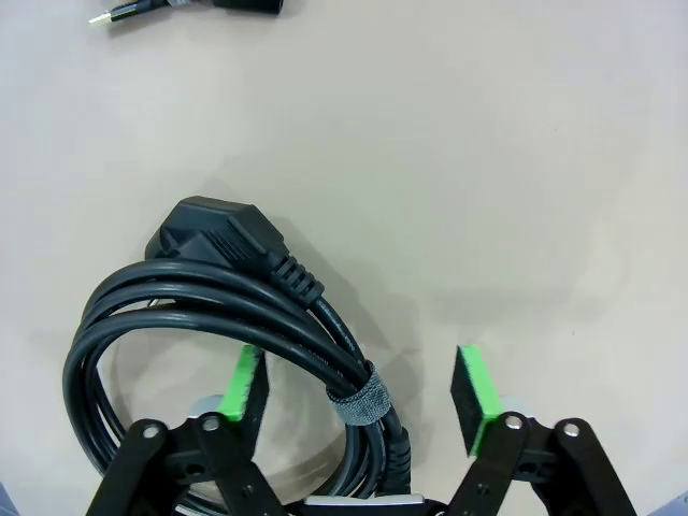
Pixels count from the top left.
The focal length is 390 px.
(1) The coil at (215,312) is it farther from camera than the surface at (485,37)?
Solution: no
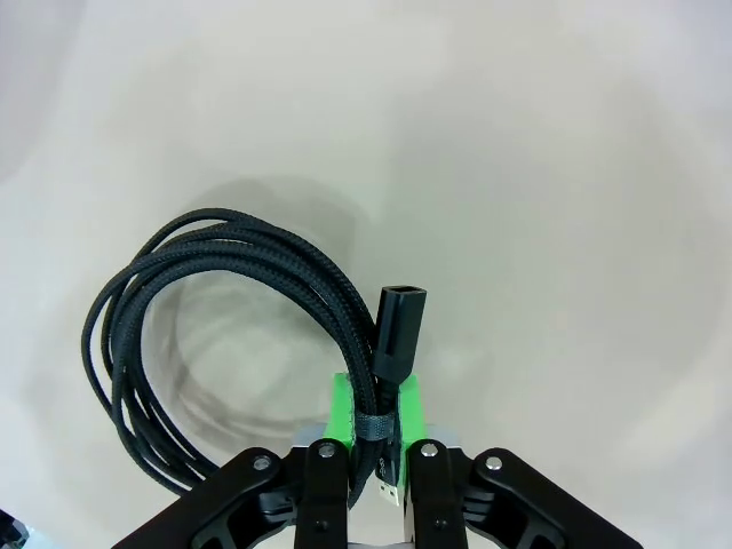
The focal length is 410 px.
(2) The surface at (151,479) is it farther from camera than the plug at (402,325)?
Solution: yes
